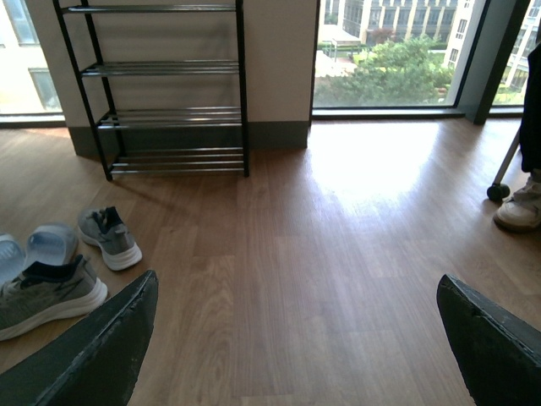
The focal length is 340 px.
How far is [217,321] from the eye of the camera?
27.34 inches

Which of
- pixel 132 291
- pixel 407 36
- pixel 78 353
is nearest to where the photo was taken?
pixel 78 353

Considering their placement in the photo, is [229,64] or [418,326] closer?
[418,326]

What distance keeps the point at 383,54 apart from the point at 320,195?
0.962m

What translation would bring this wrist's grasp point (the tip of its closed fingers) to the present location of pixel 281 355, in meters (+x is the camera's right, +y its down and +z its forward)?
(0.012, 0.258, 0.533)

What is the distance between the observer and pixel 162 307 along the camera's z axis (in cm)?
72.5

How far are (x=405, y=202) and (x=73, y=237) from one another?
98.0 centimetres

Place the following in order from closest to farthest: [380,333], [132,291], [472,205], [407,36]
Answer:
[132,291], [380,333], [472,205], [407,36]

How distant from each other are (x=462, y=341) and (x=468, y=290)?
0.013 m

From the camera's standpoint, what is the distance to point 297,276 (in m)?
0.803

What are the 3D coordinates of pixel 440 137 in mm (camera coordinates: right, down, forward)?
(785, -321, 1545)

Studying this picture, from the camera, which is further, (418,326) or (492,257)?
(492,257)

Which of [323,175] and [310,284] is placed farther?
[323,175]

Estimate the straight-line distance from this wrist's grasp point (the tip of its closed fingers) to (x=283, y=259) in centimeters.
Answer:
76.0

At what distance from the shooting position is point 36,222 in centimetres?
99.2

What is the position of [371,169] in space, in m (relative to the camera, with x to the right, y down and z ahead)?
(0.381, -0.142, 1.271)

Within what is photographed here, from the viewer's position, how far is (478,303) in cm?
8.2

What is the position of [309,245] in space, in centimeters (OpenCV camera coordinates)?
(10.4, 10.3, 89.7)

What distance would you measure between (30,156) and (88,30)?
615 mm

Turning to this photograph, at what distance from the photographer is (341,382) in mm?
591

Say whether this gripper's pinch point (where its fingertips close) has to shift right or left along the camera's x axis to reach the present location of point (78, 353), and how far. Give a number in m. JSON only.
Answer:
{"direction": "left", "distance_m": 0.045}

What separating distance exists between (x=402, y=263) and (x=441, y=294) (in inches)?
31.70

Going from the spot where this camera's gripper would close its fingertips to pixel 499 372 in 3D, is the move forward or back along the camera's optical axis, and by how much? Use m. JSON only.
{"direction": "back", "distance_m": 0.025}

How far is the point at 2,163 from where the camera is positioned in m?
1.332

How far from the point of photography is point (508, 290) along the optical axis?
76.7 cm

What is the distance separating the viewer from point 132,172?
1.213 meters

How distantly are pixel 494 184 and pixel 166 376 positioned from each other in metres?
1.120
